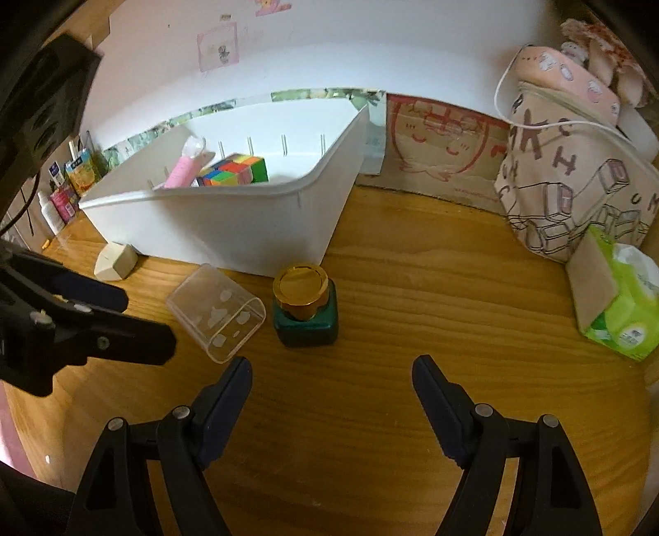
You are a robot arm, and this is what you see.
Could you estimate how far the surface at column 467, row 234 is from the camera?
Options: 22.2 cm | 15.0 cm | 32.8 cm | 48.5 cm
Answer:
22.2 cm
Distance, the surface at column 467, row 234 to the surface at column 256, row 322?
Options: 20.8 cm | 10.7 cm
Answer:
20.8 cm
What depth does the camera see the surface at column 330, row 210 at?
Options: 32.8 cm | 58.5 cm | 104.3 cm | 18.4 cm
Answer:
18.4 cm
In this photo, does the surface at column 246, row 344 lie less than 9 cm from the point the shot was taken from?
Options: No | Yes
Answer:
No
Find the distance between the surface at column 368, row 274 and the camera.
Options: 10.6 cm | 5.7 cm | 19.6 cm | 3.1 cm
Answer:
19.6 cm
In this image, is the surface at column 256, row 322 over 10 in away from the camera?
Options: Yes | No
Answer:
No
